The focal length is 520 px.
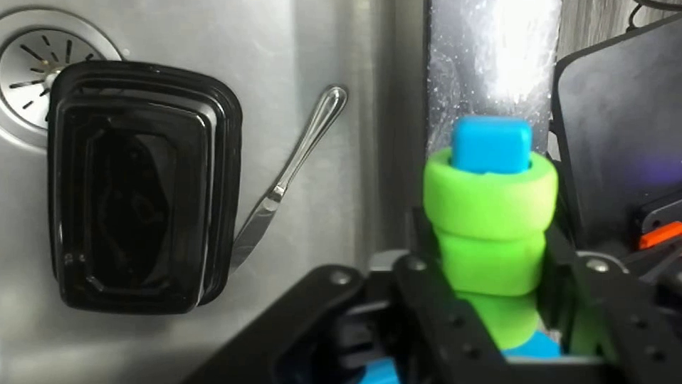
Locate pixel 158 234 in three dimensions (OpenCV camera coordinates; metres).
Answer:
(-0.148, 0.035, 0.443)

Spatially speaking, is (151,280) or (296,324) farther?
(151,280)

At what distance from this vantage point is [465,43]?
1.027 feet

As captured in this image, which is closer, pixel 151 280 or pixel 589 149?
pixel 589 149

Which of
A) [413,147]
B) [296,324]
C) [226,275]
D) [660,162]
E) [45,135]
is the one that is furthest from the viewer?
[226,275]

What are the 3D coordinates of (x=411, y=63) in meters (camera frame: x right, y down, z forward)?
(0.048, -0.088, 0.350)

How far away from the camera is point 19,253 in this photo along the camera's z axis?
476 mm

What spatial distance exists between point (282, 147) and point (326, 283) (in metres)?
0.358

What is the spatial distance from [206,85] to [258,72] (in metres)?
0.043

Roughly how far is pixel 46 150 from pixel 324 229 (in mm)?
242

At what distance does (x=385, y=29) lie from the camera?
0.424 meters

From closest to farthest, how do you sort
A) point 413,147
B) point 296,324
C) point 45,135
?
point 296,324 → point 413,147 → point 45,135

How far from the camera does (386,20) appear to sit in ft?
1.378

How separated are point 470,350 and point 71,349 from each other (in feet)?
1.677

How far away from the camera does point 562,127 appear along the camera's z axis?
1.227 feet

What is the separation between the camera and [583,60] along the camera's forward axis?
35.8 centimetres

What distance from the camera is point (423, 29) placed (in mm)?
314

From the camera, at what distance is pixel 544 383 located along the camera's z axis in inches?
3.50

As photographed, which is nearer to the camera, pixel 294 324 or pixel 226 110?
pixel 294 324

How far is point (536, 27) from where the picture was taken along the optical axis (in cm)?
31.4

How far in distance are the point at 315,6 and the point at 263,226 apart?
0.201 metres

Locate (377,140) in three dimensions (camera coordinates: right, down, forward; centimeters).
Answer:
(3.3, -4.5, 46.0)

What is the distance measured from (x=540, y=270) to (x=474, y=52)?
0.672 feet
